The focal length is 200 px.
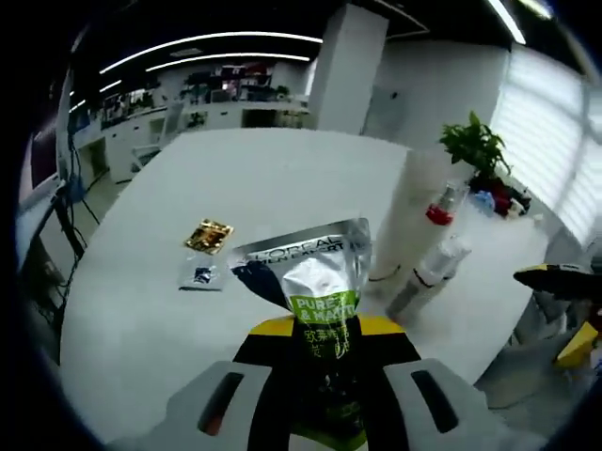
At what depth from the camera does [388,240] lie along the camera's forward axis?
191 mm

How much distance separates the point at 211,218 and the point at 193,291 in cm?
15.0

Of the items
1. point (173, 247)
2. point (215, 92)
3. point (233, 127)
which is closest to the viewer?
point (173, 247)

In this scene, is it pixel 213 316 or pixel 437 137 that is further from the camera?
pixel 437 137

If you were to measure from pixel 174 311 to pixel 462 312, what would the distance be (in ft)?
1.324

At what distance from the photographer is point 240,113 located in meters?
1.762

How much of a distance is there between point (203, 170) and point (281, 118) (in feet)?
10.288

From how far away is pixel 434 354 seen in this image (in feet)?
0.604

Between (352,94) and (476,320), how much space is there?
2.901 m

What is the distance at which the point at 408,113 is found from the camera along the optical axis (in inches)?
93.13

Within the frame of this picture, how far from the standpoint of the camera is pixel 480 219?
53.8 centimetres

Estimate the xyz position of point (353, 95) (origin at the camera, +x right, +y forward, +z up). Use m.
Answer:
(0.451, 2.282, 1.902)

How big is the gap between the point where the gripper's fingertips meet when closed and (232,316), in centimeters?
12.7

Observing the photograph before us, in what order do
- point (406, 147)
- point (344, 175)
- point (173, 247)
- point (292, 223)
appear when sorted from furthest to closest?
point (406, 147)
point (344, 175)
point (292, 223)
point (173, 247)

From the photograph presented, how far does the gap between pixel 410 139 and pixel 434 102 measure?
70.0cm

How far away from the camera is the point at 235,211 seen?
13.28 inches

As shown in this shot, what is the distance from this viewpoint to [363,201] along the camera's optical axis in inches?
17.45

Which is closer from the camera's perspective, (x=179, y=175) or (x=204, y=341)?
(x=204, y=341)

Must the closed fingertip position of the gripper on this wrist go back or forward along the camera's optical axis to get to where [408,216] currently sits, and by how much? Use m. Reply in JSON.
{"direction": "forward", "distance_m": 0.050}

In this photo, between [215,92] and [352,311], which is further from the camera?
[215,92]

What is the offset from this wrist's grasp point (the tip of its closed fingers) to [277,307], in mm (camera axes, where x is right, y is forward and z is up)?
(-47, 90, -37)

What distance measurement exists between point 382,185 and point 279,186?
29.1cm

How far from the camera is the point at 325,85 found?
209.2 centimetres

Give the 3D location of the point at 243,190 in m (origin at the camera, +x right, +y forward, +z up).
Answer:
(-0.166, 0.397, 0.089)

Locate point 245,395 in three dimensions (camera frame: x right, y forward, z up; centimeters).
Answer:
(-2.4, 4.4, -5.2)

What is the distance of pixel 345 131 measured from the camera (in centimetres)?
266.9

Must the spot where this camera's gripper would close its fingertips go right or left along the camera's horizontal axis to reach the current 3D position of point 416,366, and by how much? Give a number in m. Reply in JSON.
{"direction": "right", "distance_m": 0.038}
